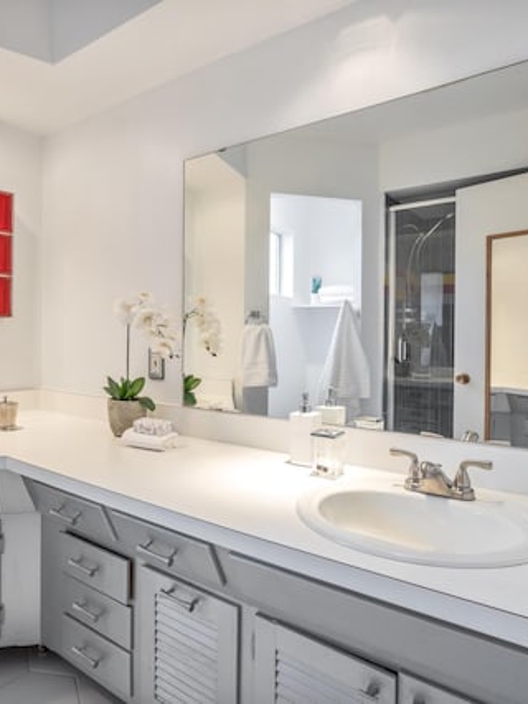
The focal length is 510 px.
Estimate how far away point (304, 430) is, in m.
1.583
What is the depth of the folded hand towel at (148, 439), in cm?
182.2
